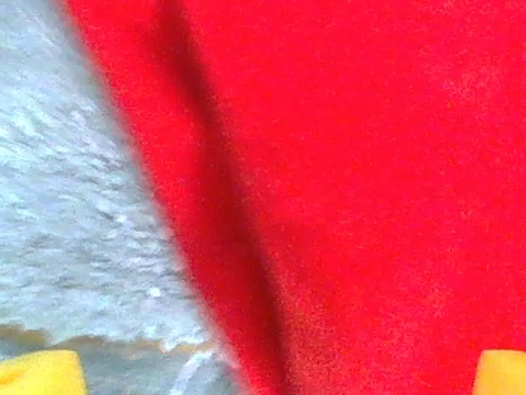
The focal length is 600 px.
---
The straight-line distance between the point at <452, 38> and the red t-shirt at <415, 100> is 0.8 in.
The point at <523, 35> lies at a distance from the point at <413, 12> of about 1.3 in.
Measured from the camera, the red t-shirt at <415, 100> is 5.7 in away.
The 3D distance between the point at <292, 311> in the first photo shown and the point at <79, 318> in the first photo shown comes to 1.8 in.
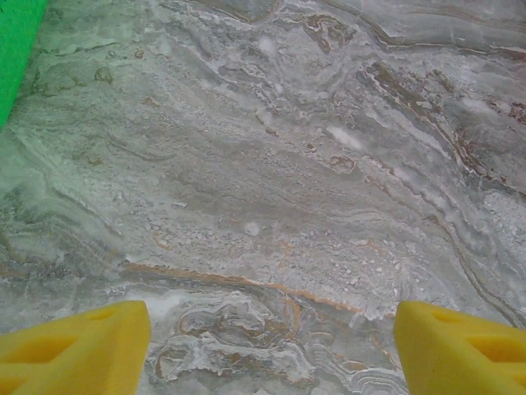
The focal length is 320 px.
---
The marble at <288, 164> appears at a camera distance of 10.0 in.
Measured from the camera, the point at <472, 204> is 10.8 in away.
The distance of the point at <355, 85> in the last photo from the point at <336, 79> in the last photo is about 0.7 in.
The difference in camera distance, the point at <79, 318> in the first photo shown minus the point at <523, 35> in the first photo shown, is -1.1 in.
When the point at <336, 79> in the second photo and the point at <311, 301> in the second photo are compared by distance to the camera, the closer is the point at <311, 301> in the second photo.
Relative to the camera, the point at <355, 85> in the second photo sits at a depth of 11.6 in.
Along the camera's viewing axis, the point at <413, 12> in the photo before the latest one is 5.8 in out.
